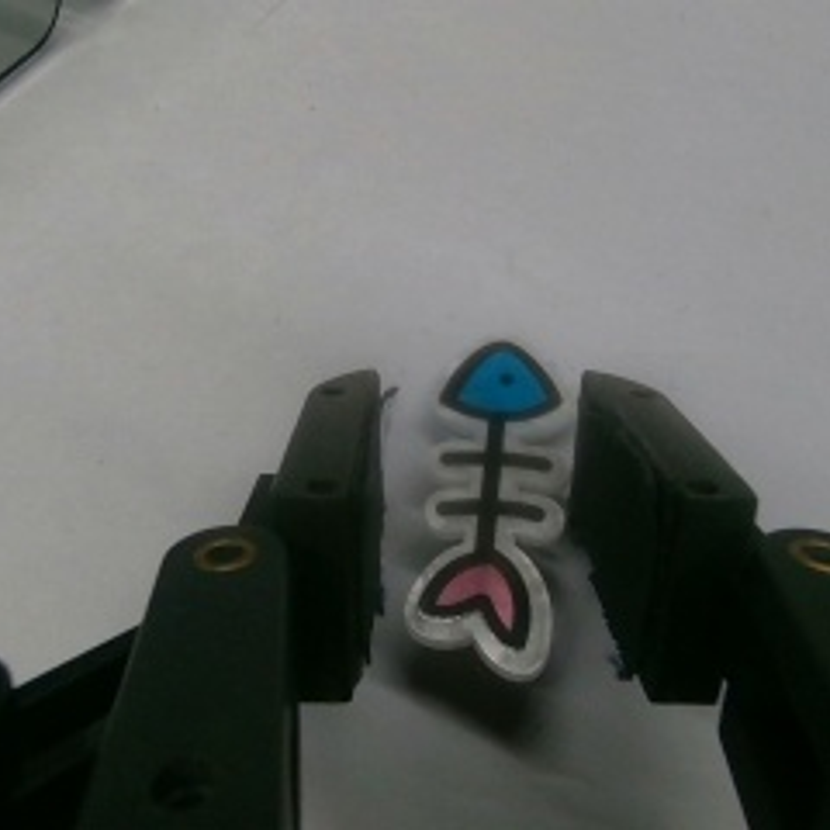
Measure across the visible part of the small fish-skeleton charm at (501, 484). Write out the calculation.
Physical span: about 3.8 cm
Opposite edges: (474, 649), (523, 352)
Span in pixels = sqrt((523 - 474)^2 + (649 - 352)^2) = 301 px
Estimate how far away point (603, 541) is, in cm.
8.5
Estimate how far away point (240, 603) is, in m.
0.061
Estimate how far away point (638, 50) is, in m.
0.164
